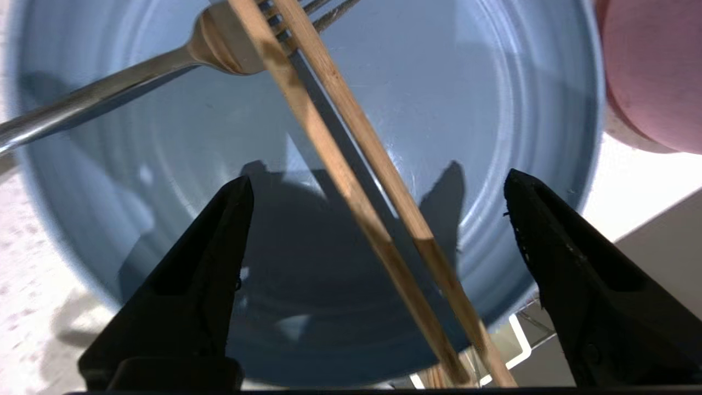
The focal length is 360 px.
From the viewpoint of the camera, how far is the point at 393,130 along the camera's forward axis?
15.1cm

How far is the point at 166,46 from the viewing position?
0.13 meters

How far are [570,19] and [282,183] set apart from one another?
128 millimetres

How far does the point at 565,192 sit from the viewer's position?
0.456ft

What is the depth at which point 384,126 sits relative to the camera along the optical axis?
150mm

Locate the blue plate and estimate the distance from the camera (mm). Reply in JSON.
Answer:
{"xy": [493, 109], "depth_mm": 154}

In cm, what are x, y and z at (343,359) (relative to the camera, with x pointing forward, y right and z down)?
(13.8, -0.3, 6.1)

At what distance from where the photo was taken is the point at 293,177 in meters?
0.14

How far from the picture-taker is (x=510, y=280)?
0.468ft

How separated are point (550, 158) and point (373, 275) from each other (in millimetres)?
88

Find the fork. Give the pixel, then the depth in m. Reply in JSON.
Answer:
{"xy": [109, 88], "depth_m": 0.122}

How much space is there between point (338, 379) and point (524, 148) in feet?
0.39

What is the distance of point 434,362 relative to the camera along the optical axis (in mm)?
132

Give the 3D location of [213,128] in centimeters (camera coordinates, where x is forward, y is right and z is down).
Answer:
(14.0, -5.4, -2.9)

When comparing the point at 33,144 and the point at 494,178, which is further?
the point at 494,178

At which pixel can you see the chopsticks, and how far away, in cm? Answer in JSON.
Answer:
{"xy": [351, 180], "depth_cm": 12.1}

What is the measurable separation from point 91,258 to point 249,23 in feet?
0.31

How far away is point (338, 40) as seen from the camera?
0.14 m
